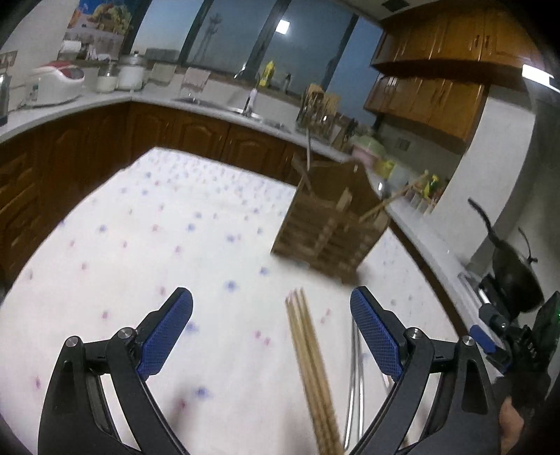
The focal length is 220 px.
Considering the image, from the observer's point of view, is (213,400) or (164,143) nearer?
(213,400)

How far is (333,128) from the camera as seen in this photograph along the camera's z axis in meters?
1.550

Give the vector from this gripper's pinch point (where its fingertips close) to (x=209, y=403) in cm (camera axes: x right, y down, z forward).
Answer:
(-5.3, 11.7, 0.8)

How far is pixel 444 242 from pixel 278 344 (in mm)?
927

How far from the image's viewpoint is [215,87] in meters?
1.426

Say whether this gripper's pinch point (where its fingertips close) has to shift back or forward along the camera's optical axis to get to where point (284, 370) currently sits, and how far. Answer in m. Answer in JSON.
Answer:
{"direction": "forward", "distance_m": 0.061}

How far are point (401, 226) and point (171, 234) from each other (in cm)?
71.7

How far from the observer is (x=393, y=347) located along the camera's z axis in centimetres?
6.3

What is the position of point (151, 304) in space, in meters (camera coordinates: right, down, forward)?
(-0.126, 0.079, 0.195)

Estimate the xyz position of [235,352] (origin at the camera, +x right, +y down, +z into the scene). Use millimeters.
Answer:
(-34, 124, 192)

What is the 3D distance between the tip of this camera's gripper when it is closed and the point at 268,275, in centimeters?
17.4

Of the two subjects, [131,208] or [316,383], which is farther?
[131,208]

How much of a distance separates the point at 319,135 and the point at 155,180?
1447 millimetres

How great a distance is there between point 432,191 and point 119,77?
2.205 meters

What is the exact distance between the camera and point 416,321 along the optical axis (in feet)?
1.055

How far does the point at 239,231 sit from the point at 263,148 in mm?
1000

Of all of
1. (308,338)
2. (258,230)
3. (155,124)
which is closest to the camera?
(308,338)

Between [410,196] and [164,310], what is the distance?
4.232 feet

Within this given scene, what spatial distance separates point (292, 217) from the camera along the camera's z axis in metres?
0.309

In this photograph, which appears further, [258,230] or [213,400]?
[258,230]

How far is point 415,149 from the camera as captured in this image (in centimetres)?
126.9

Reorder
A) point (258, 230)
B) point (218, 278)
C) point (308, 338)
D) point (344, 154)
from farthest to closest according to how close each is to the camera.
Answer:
point (344, 154) → point (258, 230) → point (218, 278) → point (308, 338)

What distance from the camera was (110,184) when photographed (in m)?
0.315

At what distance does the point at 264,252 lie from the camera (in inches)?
13.40

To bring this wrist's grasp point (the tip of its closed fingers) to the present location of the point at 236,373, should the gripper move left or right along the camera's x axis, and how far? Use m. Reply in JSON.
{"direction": "left", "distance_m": 0.031}

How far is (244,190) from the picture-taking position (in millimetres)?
491

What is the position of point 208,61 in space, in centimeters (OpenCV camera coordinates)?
(-53.2, -147.9, 141.3)
